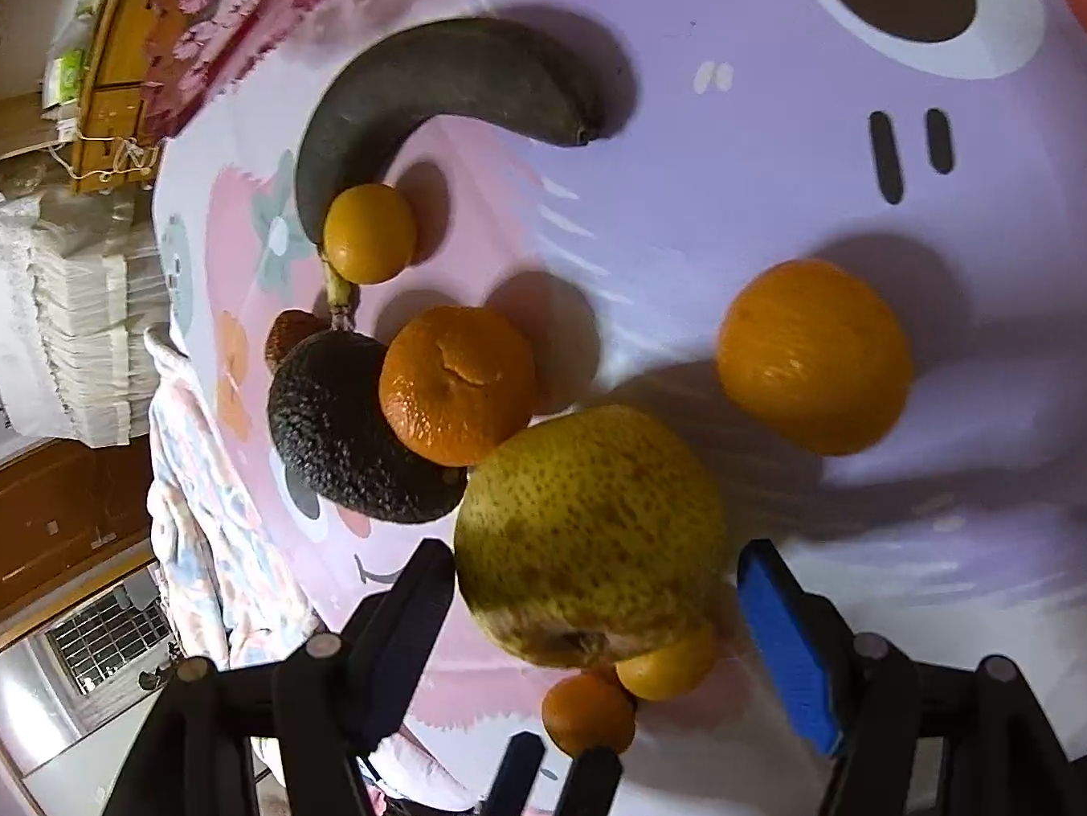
<question>With pixel rows counted downward from the top edge, which has the smaller row number, the speckled yellow pear @ 594,531 or the blackened banana @ 450,80?</question>
<answer>the blackened banana</answer>
<question>Ranked by vertical place in the image, with rank 1 nearest the top edge, which of the speckled yellow pear @ 594,531 or the blackened banana @ 450,80 has the higher-numbered rank?</question>
<answer>the speckled yellow pear</answer>
